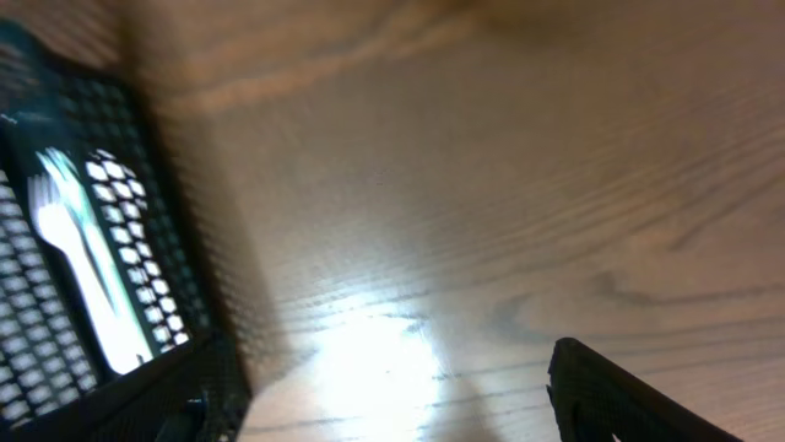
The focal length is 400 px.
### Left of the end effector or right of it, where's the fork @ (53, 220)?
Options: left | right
left

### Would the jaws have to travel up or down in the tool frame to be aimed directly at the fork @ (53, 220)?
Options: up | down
down

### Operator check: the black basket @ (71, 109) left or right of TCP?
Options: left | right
left

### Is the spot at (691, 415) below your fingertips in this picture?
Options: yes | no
yes

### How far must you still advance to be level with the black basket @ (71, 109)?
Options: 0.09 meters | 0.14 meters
0.14 meters

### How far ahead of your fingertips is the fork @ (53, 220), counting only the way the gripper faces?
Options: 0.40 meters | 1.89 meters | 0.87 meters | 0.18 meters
0.18 meters

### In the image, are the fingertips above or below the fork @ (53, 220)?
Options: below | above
below

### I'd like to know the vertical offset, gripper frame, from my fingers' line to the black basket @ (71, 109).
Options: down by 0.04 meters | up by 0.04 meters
up by 0.04 meters

